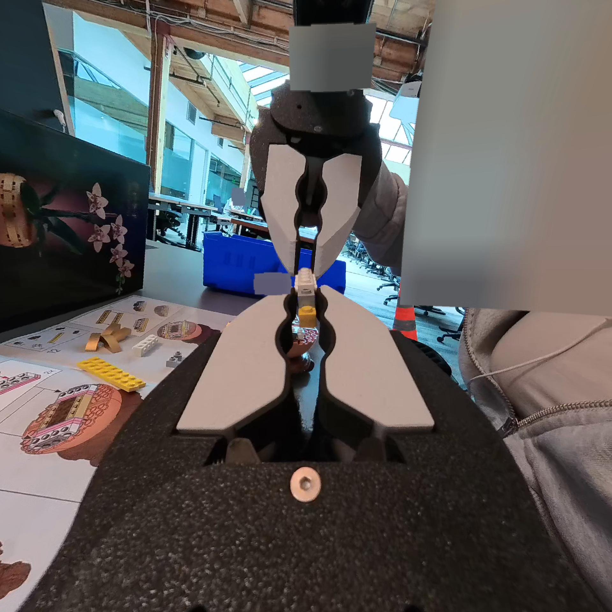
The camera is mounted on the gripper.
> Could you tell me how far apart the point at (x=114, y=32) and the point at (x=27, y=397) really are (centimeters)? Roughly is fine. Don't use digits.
Six hundred thirty-four centimetres
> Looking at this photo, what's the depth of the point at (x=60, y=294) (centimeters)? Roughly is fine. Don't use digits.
Twenty-nine centimetres
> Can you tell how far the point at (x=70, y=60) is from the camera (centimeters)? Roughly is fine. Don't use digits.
Three hundred seventy-nine centimetres
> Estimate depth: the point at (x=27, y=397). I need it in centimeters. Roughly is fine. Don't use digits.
Seventeen centimetres
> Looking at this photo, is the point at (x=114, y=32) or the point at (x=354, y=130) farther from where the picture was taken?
The point at (x=114, y=32)
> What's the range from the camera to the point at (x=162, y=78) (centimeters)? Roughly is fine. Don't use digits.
Three hundred sixty-nine centimetres
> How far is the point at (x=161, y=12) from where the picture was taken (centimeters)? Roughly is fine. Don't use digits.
Three hundred forty-five centimetres
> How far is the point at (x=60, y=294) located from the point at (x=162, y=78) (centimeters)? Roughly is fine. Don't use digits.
Five hundred four centimetres
